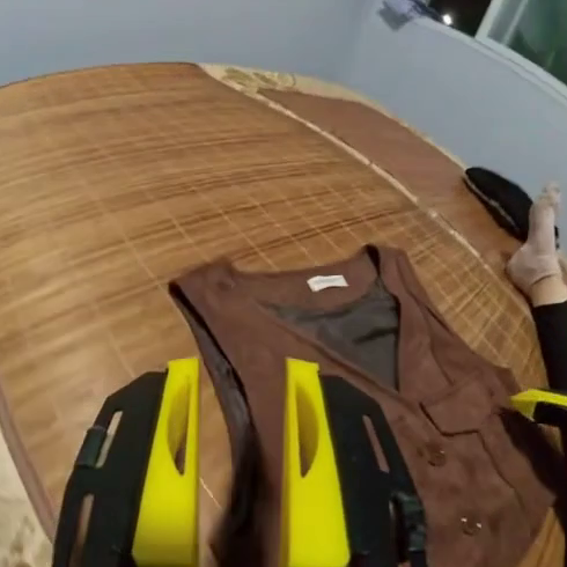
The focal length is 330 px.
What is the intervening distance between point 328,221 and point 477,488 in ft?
1.424

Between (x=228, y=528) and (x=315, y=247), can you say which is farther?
(x=315, y=247)

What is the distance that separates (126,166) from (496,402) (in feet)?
2.135

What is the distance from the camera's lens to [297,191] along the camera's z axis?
0.585 m

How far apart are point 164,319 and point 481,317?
51.6 centimetres

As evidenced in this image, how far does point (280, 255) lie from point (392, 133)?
1007 millimetres

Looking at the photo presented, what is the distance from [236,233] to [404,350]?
0.864ft

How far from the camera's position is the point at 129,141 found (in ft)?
1.846

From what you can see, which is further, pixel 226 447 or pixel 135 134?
pixel 135 134

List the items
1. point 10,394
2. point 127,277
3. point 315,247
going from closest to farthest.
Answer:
point 10,394, point 127,277, point 315,247

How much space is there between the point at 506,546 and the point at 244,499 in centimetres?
30.9

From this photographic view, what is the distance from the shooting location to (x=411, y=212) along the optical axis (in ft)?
2.280

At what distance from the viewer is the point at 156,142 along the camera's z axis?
22.90 inches

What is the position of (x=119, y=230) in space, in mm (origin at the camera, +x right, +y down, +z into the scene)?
(-201, -74, 382)

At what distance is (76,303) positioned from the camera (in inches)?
11.42

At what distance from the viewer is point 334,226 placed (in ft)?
1.784

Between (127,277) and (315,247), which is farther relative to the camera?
(315,247)

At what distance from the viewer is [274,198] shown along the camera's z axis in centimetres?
54.2

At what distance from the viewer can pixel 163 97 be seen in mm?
792

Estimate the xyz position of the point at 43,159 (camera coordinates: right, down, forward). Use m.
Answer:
(-0.394, -0.242, 0.460)

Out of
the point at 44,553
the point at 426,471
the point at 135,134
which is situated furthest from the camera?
the point at 135,134

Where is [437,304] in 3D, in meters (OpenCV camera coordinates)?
(0.246, 0.024, 0.499)

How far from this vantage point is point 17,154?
18.04 inches
